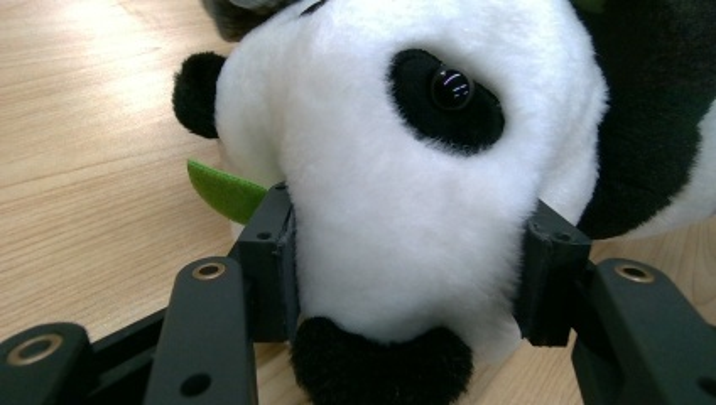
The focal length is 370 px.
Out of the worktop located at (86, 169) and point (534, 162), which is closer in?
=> Point (534, 162) is nearer.
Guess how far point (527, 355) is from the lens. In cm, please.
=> It's 14.8 cm away.
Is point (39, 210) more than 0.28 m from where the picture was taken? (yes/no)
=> No.
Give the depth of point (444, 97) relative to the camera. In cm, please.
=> Its depth is about 8.5 cm.
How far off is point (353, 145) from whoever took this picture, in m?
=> The camera is 0.084 m from point (353, 145).
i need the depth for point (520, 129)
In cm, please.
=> That's 8.4 cm.
